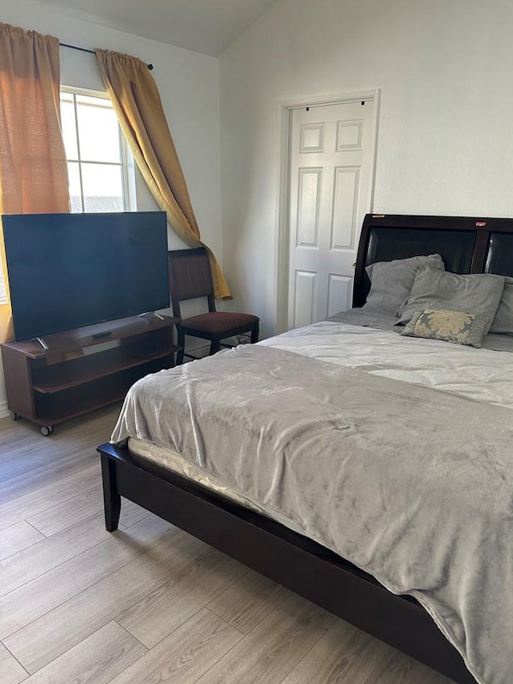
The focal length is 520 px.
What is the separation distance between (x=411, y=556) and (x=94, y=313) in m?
2.67

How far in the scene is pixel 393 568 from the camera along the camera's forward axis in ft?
4.77

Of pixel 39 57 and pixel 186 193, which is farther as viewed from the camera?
pixel 186 193

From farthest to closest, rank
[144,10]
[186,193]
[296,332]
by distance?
1. [186,193]
2. [144,10]
3. [296,332]

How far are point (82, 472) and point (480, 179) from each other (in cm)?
299

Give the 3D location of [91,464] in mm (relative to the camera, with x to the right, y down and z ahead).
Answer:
(-915, 679, 2881)

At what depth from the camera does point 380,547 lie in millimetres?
1470

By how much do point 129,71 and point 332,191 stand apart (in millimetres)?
1709

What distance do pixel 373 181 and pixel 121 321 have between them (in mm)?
2112

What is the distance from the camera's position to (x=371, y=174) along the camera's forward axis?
375 centimetres

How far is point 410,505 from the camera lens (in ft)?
4.67

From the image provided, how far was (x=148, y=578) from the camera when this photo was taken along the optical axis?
2040 millimetres

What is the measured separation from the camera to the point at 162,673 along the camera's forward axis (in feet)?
5.41

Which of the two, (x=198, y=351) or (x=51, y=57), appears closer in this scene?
(x=51, y=57)

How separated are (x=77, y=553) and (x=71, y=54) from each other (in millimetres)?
3037

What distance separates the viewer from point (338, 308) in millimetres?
4210

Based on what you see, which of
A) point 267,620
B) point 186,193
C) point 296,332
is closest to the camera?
point 267,620

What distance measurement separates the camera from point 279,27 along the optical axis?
3.95 metres

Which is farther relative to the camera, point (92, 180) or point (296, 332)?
point (92, 180)

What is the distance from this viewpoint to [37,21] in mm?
3132

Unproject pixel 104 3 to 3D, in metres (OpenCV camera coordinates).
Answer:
(-0.98, -2.17, 3.31)

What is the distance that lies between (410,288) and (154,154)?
2.13 meters

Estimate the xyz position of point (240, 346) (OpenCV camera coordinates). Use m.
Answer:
(-0.08, 0.02, 2.58)
